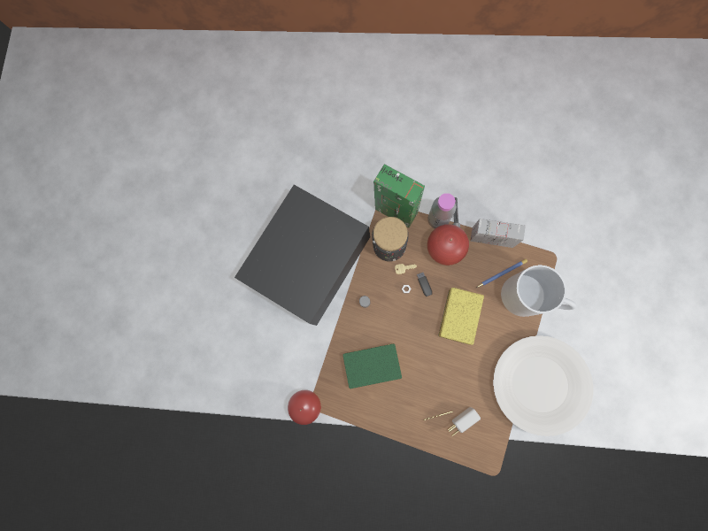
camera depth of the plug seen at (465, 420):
79 cm
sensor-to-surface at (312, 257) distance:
81 cm
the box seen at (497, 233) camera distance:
81 cm
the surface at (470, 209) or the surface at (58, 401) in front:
the surface at (470, 209)
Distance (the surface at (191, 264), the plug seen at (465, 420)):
63 cm
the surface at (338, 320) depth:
88 cm
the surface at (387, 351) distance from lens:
83 cm
